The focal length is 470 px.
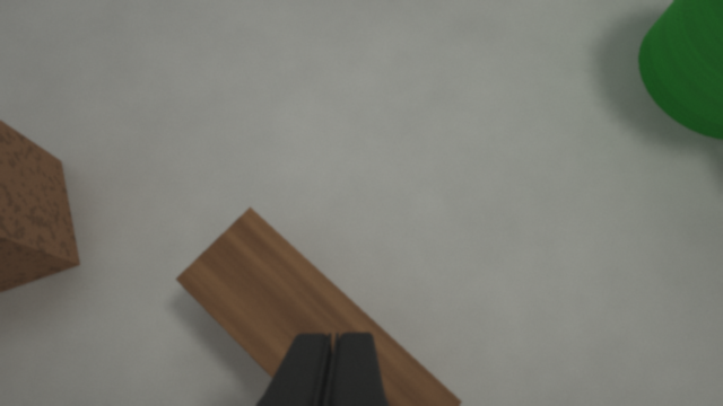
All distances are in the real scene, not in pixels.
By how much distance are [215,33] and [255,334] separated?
17.4 cm

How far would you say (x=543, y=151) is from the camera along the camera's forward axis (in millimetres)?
238

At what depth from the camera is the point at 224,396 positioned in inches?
7.93

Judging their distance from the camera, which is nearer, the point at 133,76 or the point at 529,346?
the point at 529,346

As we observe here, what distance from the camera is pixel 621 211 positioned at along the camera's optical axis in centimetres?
22.7

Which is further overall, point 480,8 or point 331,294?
point 480,8

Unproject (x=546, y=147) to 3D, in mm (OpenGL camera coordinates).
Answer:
(94, 28, -239)

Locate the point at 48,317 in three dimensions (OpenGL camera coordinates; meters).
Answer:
(-0.141, -0.052, -0.213)

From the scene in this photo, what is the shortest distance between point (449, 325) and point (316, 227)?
76mm

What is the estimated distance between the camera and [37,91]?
0.825 ft

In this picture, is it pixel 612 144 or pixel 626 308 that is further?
pixel 612 144

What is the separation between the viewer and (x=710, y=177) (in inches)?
9.16

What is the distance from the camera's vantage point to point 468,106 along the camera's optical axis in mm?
247

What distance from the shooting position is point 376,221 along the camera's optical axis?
0.743ft

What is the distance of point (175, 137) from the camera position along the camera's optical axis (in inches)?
9.53

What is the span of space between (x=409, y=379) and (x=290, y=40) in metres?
0.188

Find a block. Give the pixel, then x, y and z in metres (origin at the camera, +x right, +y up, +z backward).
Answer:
(292,302), at (-0.026, -0.038, -0.177)

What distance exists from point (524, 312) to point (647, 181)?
9.3 cm
